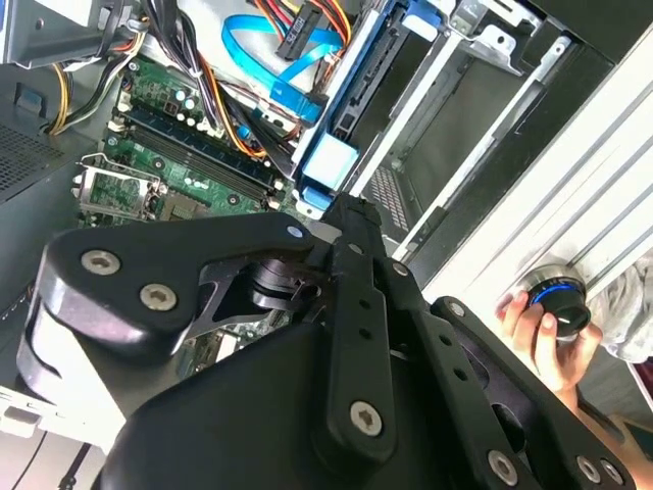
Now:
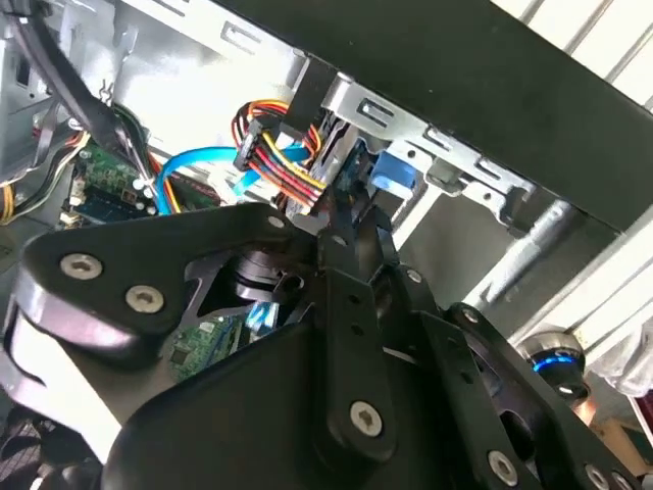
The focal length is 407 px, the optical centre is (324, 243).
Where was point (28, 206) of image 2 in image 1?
[76, 117]
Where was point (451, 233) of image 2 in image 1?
[465, 126]
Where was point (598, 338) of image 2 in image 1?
[600, 271]
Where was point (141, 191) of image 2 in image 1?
[183, 102]
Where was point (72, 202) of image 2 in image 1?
[121, 108]
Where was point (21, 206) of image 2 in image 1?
[71, 117]
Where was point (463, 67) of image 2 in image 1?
out of view
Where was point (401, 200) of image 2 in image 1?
[427, 48]
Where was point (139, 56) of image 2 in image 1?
out of view
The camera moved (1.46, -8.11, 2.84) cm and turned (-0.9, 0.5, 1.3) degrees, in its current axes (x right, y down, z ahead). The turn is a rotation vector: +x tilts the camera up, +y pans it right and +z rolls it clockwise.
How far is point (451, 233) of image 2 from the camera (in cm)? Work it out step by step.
Match in image 1: (465, 126)
Lens distortion: small
Corrected for the turn = (465, 126) rotated by (0.9, -0.5, -1.3) degrees = (459, 116)
Disparity in y = 116 − 233 = -117 px
Pixels from centre = 116 − 243 = -127 px
Depth = (focal length × move down − pixels from centre × move ahead) / disparity = (407 × (-8.11) − (-127) × 2.84) / (-117) = (-3300.77 − (-360.68)) / (-117) = -2940.09 / (-117) = 25.1 cm
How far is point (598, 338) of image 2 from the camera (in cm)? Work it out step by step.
Match in image 1: (600, 271)
Lens distortion: small
Corrected for the turn = (600, 271) rotated by (0.9, -0.5, -1.3) degrees = (595, 258)
Disparity in y = 258 − 338 = -80 px
Pixels from centre = 258 − 243 = 15 px
Depth = (focal length × move down − pixels from centre × move ahead) / disparity = (407 × (-8.11) − 15 × 2.84) / (-80) = (-3300.77 − 42.6) / (-80) = -3343.37 / (-80) = 41.8 cm
